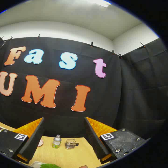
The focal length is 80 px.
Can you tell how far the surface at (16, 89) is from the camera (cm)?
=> 56.1
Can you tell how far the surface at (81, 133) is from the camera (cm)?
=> 67.7
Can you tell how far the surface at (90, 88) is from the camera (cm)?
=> 80.5
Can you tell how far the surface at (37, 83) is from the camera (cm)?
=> 63.7
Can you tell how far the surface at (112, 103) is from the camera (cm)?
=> 86.3
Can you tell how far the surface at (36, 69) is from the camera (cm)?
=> 67.1
